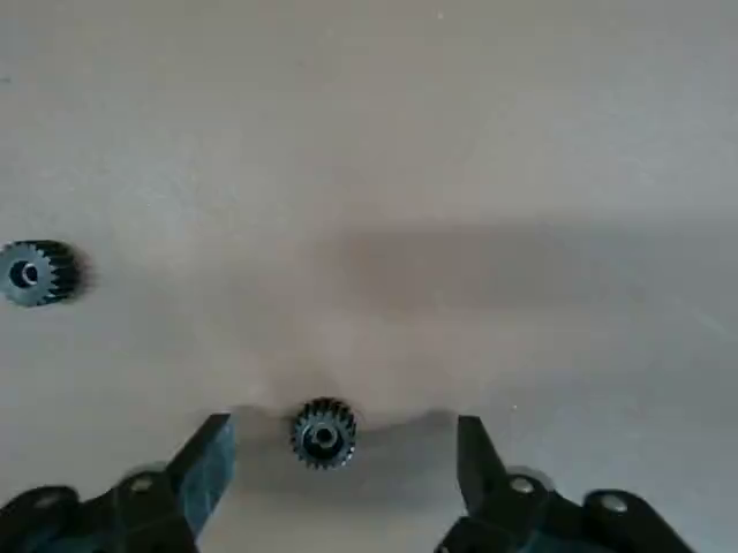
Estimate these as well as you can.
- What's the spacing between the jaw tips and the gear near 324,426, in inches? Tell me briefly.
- The distance separating the gear near 324,426 from the fingertips is 0.4 inches.
